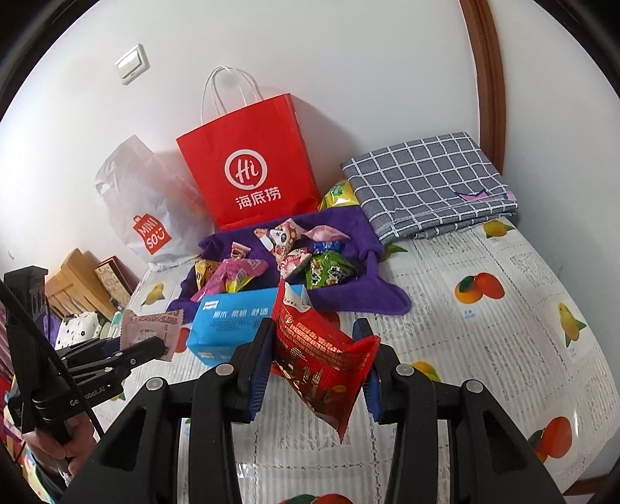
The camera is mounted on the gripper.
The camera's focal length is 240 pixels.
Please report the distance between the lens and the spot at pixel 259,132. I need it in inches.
14.6 in
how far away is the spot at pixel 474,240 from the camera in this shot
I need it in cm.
35.0 cm
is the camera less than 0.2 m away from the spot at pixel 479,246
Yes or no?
No
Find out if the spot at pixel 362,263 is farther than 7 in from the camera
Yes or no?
Yes
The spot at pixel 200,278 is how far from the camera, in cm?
38.8 cm
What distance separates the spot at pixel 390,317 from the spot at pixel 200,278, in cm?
31.6 cm
